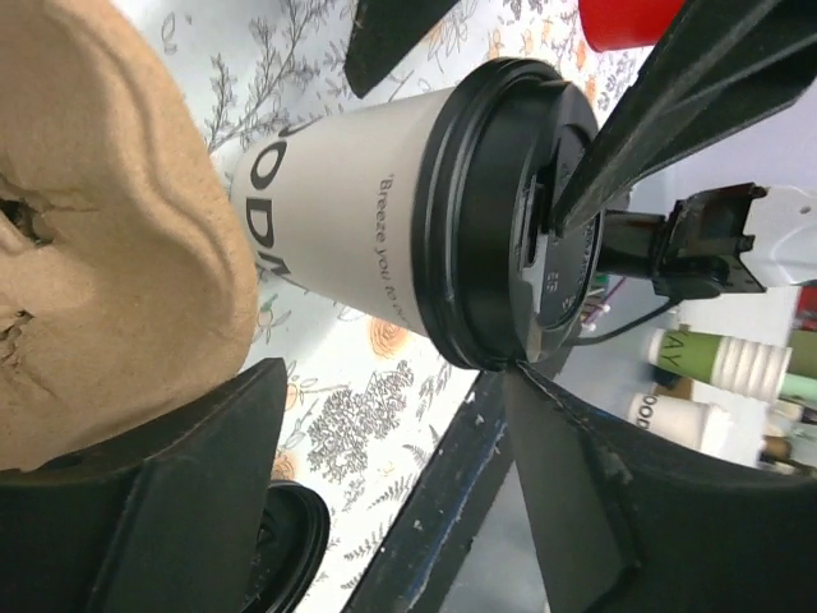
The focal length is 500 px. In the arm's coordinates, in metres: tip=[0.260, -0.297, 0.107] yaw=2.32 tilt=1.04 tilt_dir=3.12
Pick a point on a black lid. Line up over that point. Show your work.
Black lid: at (501, 286)
Where the gripper would land: (233, 325)
Error right in the picture ≈ -0.002 m
Error up in the picture ≈ 0.030 m
Picture right, in the arm's axes = (cos(yaw), sin(yaw)) = (cos(2.32), sin(2.32)) = (-0.681, 0.732)
Picture up, in the arm's axes = (-sin(yaw), cos(yaw)) = (-0.732, -0.681)
Move = error right × picture right + error up × picture up = -0.002 × (-0.681, 0.732) + 0.030 × (-0.732, -0.681) = (-0.021, -0.022) m
Target = tip + move = (0.260, -0.297) + (-0.021, -0.022) = (0.239, -0.319) m
Distance to move = √((-0.021)² + (-0.022)²) = 0.030 m
Lined up to begin with (within 0.02 m)? 0.030 ≥ 0.02, so no
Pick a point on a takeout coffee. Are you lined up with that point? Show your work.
Takeout coffee: at (404, 210)
Where the gripper would land: (233, 325)
Error right in the picture ≈ -0.013 m, after correcting for the viewing angle (in raw pixels, the point is right of the landing spot)
Error up in the picture ≈ 0.048 m
Picture right, in the arm's axes = (cos(yaw), sin(yaw)) = (cos(2.32), sin(2.32)) = (-0.681, 0.732)
Picture up, in the arm's axes = (-sin(yaw), cos(yaw)) = (-0.732, -0.681)
Move = error right × picture right + error up × picture up = -0.013 × (-0.681, 0.732) + 0.048 × (-0.732, -0.681) = (-0.026, -0.042) m
Target = tip + move = (0.260, -0.297) + (-0.026, -0.042) = (0.234, -0.339) m
Distance to move = √((-0.026)² + (-0.042)²) = 0.049 m
Lined up (within 0.02 m)? 0.049 ≥ 0.02, so no
